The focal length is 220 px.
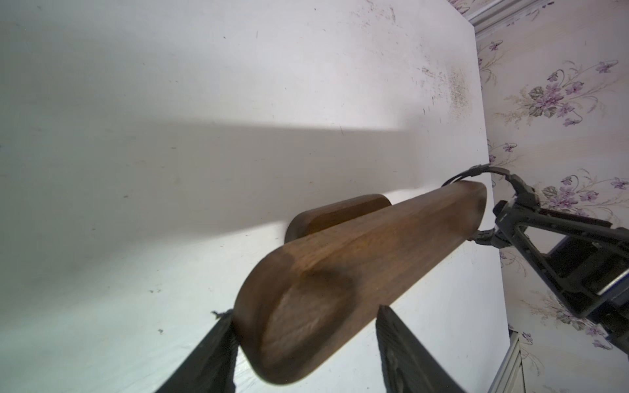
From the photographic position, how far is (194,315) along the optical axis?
0.14m

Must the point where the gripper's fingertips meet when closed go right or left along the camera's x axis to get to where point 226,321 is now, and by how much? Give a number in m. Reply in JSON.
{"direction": "left", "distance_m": 0.032}

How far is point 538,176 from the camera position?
510 mm

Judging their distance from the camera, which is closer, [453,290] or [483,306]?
[453,290]

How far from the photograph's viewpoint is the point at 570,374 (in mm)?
503

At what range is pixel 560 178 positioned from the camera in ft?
1.59

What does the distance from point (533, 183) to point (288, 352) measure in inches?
27.31

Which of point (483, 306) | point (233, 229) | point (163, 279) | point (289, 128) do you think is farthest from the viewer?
point (483, 306)

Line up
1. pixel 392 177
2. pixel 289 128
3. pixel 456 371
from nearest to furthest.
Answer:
pixel 289 128
pixel 392 177
pixel 456 371

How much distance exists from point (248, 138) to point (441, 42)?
418 mm

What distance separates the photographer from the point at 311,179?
0.20 m

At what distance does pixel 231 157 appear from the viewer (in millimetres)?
155

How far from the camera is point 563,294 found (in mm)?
169

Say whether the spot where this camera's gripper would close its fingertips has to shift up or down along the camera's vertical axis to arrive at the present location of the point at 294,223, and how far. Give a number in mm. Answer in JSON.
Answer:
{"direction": "up", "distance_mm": 28}

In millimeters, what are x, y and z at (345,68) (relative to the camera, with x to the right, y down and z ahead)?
(37, -124, 233)

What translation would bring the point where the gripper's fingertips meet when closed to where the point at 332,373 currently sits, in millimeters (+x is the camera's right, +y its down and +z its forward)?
(19, 100, 102)

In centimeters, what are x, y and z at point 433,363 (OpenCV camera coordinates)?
(3.6, 4.7, 6.5)

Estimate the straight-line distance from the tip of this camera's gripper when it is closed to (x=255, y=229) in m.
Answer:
0.08

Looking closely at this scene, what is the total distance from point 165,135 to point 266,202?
0.08 metres

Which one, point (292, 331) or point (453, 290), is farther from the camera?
point (453, 290)

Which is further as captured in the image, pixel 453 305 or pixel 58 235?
pixel 453 305

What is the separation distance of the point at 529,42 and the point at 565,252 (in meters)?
0.54

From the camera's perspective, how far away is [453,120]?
401 mm

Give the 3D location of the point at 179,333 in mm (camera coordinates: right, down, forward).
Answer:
(-78, 78, 131)

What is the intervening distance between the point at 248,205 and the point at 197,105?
0.230 feet

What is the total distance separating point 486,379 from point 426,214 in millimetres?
501

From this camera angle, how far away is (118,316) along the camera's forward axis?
0.12 m
